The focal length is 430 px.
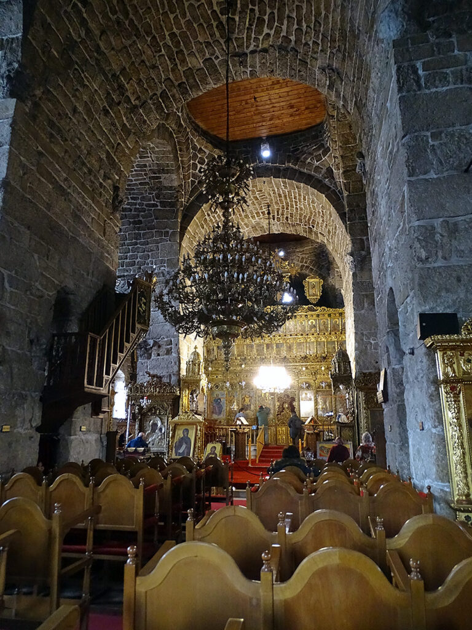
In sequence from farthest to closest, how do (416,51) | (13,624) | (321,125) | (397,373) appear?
(321,125) > (397,373) > (416,51) > (13,624)

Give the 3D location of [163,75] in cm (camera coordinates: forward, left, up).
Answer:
(819, 139, 458)

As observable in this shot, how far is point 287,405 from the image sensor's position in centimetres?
1695

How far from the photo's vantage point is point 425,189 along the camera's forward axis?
4.29 m

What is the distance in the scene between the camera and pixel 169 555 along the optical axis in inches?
68.7

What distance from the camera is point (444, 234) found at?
4.16 m

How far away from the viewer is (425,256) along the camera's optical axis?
4.15 m

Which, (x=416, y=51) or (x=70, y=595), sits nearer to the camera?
(x=70, y=595)

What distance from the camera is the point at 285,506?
3658 mm

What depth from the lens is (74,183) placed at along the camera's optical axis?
689 centimetres

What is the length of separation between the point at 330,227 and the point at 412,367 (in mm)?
9346

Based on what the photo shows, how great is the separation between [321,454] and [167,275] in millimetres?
6358

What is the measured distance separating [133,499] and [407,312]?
334cm

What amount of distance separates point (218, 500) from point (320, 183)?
8.82 metres

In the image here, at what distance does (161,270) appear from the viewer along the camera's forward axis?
40.3ft

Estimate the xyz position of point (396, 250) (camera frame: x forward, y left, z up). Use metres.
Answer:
(5.02, -1.89, 0.76)

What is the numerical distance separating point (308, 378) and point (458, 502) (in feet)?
44.7

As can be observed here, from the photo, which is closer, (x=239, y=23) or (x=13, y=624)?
(x=13, y=624)

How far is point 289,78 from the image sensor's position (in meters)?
8.40

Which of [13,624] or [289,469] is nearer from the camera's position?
[13,624]

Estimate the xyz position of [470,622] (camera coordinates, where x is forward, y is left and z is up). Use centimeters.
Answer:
(152, -83, -109)

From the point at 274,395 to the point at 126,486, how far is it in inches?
535

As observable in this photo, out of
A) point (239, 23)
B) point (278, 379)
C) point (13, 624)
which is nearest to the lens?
point (13, 624)
